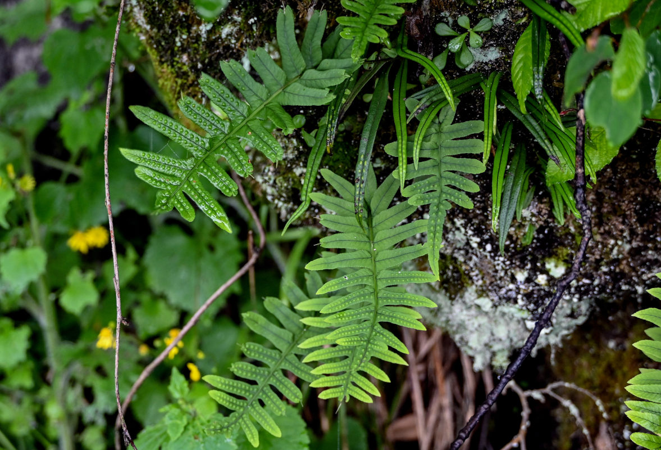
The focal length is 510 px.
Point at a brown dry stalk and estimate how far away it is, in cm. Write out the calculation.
Position in the image: (202, 307)
Opposite edges: (115, 444), (258, 217)
Span in the image = √((258 − 115)² + (444 − 217)²) = 268 px
True span ≈ 22.8 cm
Depth = focal length × true span / span in the image = 510 × 22.8 / 268 = 43.4 cm
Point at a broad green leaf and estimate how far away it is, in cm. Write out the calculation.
Position in the image: (523, 67)
Opposite edges: (522, 112), (528, 25)
Span in the image = √((528 − 522)² + (112 − 25)²) = 87 px
True span ≈ 5.3 cm
Depth = focal length × true span / span in the image = 510 × 5.3 / 87 = 31.1 cm
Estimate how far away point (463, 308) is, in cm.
42.0
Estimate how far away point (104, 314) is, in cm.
56.9
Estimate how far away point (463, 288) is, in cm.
41.0
